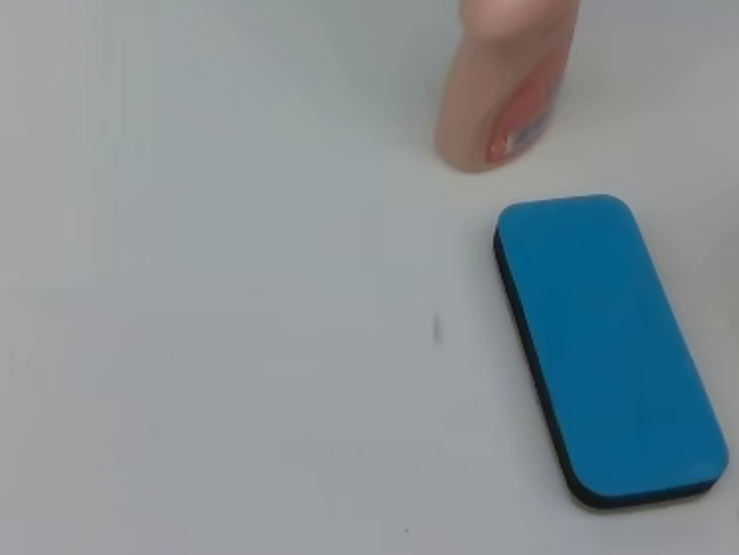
[request] Tell the distance of the fingers tips to the blue eraser.
[A] 55.5 cm
[B] 30.8 cm
[C] 100.1 cm
[reply] B
[request] In which direction and by how much should the end effector translate sideways to align with the pink bottle?
[A] left by 6.3 cm
[B] right by 6.3 cm
[reply] B
[request] What forward advance puts the fingertips level with the pink bottle?
[A] 17.0 cm
[B] 10.1 cm
[C] 48.3 cm
[D] 28.7 cm
[reply] D
